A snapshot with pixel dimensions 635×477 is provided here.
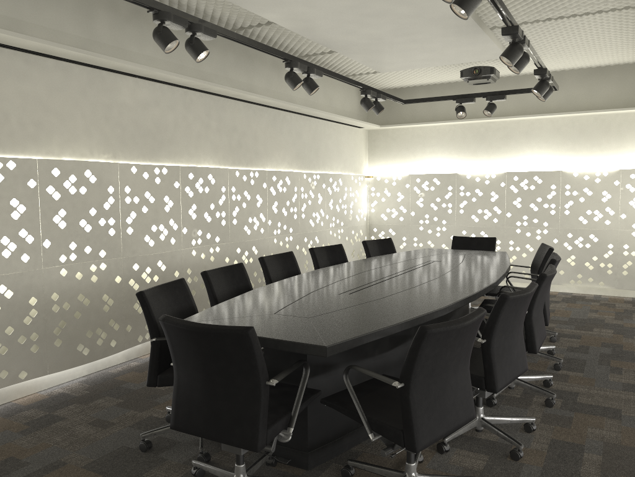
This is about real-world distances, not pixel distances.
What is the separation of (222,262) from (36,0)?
7.76 ft

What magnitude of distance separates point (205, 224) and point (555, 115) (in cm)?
409

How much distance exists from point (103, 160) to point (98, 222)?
0.43 m

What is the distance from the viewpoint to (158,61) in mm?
4122

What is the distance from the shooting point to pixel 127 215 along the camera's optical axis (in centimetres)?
384

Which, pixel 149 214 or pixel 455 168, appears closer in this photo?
pixel 149 214

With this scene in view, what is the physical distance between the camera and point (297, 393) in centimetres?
209

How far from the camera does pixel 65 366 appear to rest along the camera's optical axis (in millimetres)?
3434

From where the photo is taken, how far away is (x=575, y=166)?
6267mm

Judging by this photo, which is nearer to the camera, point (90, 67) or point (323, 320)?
point (323, 320)

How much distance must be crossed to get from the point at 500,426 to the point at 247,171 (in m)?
3.18

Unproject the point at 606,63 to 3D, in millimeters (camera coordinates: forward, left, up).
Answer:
(5666, -2981, 1805)

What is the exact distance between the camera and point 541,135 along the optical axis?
6419 mm

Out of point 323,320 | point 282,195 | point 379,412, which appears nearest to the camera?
point 379,412

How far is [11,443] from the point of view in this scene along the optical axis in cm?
267

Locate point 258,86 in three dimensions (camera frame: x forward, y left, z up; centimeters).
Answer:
(524, 56, 145)

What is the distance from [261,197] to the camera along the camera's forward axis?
5.24 m

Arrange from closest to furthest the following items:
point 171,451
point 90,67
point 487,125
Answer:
point 171,451, point 90,67, point 487,125

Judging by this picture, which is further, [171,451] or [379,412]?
[171,451]

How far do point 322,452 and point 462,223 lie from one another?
4842 millimetres

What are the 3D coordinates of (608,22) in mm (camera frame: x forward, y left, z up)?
(4306, -2280, 1687)

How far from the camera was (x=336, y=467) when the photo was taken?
7.89 ft

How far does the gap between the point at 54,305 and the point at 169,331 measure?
5.92 feet
